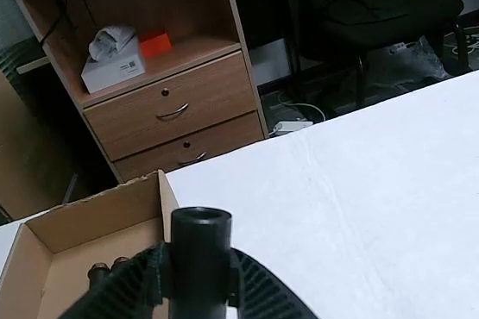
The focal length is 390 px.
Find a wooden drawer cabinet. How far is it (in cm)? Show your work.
Pixel: (169, 106)
Edges: (99, 137), (248, 80)
Size in the image = √((248 - 99)² + (137 - 80)²) = 160 px
Physical size ≈ 39.5 cm
Distance from the camera = focal length × physical size / size in the image = 390 × 39.5 / 160 = 96.3 cm
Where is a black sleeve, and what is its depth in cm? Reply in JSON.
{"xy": [200, 253], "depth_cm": 12.9}
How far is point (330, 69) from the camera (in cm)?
143.1
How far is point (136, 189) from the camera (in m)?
0.360
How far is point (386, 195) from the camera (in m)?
0.304
